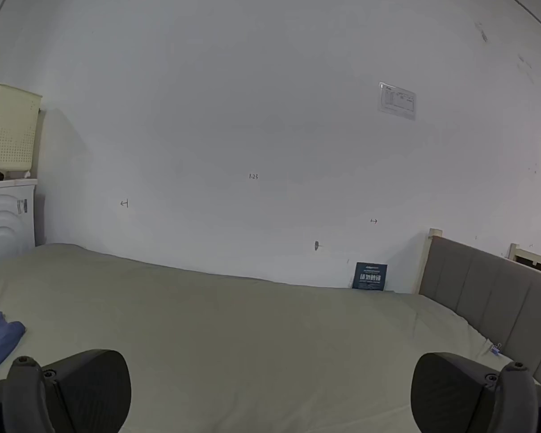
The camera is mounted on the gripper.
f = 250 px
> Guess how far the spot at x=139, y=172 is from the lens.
roughly 115.3 centimeters
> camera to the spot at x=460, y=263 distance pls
roughly 87.0 centimeters
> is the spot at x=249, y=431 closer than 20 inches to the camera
yes
